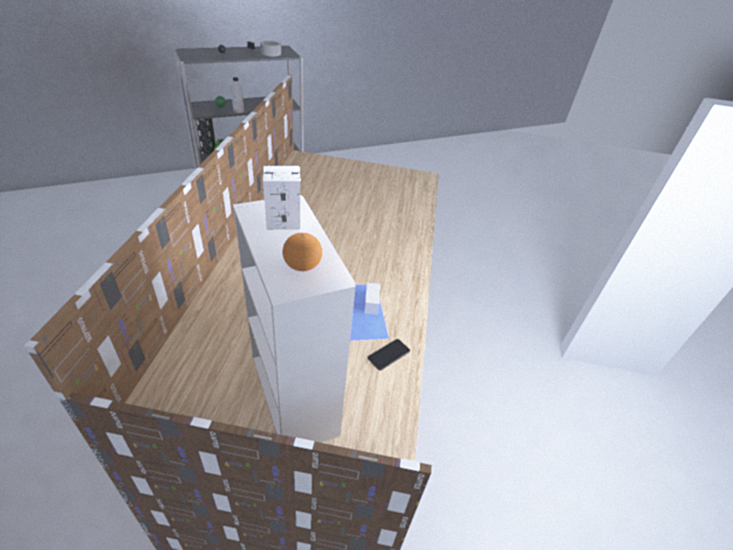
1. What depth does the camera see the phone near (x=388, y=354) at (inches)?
59.1 in
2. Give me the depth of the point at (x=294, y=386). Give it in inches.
40.3 in
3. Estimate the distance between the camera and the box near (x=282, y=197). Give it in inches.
37.6 in
